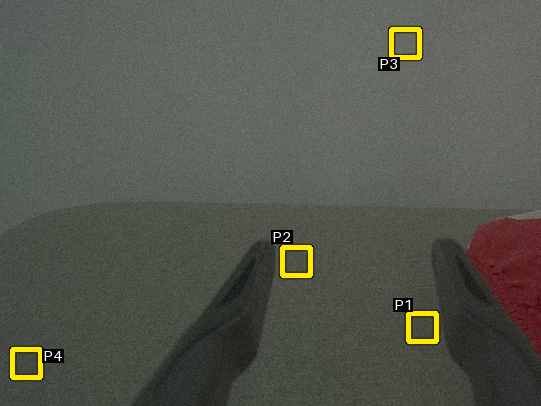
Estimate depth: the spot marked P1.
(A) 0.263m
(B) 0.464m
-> A
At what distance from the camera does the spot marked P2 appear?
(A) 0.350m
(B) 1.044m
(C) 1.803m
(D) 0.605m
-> A
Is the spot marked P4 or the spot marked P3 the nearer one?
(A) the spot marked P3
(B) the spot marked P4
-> B
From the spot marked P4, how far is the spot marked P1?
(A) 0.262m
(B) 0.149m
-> A
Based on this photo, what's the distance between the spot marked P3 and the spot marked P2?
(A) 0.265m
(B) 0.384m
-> B
